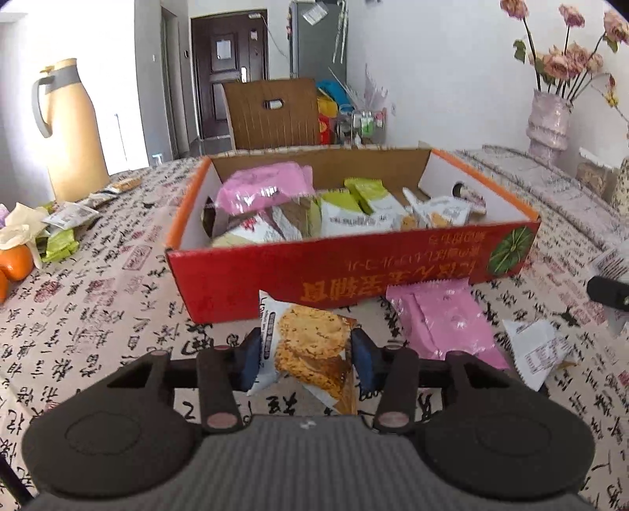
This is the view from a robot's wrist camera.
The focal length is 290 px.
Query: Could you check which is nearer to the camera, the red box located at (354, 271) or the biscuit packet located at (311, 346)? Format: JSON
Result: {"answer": "biscuit packet"}
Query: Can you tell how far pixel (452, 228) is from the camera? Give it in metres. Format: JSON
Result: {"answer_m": 0.195}
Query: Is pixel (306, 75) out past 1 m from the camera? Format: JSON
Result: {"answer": true}
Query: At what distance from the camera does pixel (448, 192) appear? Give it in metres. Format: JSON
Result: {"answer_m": 0.361}
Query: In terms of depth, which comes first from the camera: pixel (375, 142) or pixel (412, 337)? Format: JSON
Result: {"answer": "pixel (412, 337)"}
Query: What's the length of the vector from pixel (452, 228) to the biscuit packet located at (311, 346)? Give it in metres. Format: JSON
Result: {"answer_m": 0.137}
